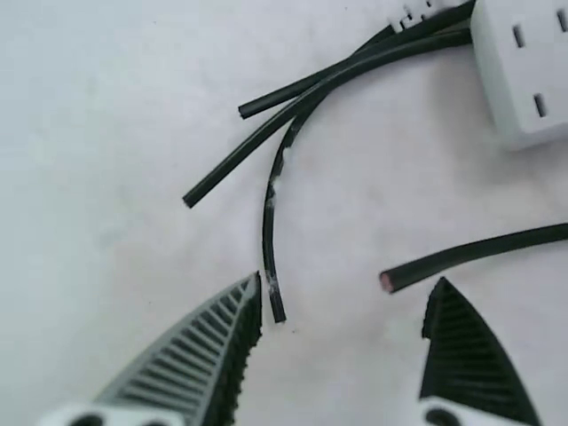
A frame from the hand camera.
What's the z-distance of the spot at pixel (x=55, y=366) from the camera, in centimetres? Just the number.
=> 16.9
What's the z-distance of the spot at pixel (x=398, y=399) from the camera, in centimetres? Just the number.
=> 12.9
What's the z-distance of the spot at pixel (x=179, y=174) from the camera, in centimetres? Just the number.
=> 16.5
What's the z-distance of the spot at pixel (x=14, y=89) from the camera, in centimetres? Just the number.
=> 20.3
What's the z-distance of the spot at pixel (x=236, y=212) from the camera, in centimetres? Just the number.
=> 15.5
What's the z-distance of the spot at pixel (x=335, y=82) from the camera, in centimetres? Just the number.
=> 14.2
